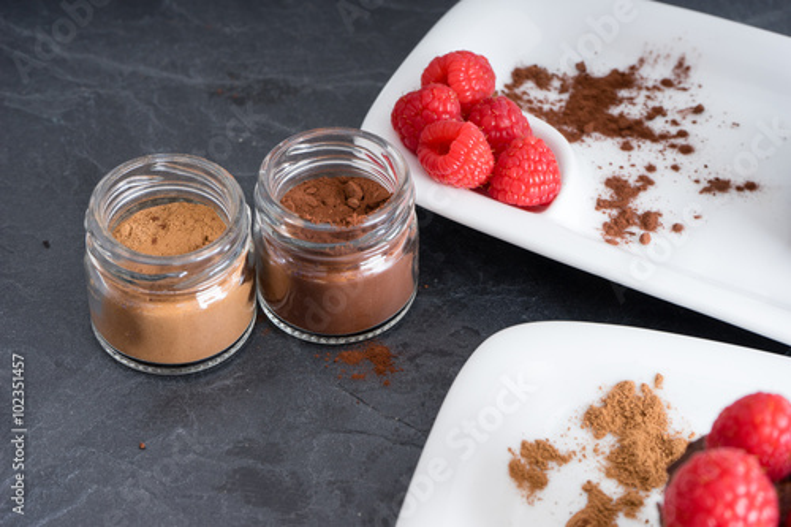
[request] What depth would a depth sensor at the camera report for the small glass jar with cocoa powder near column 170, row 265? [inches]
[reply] 15.5 inches from the camera.
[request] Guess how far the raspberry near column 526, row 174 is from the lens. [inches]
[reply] The depth is 16.8 inches.
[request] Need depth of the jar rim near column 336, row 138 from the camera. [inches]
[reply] Around 17.0 inches.
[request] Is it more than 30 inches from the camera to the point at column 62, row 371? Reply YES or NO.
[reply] NO
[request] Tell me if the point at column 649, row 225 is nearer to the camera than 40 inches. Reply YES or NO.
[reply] YES
